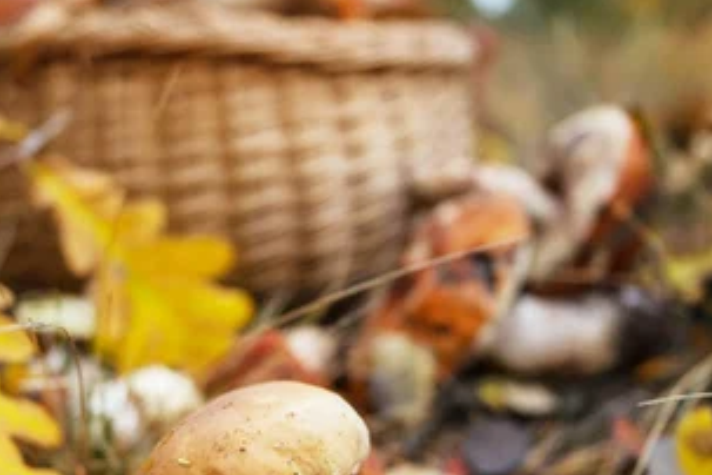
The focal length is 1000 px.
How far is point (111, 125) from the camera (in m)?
0.48
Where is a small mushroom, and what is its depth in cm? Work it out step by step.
Location: (452, 281)
Opposite edges: (360, 386), (515, 201)
Span in the image = sqrt((515 - 360)**2 + (386 - 201)**2) = 241 px
True span ~ 10.8 cm
Distance = focal length * true span / span in the image = 1000 * 10.8 / 241 = 44.8 cm
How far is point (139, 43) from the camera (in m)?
0.46
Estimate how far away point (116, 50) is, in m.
0.46
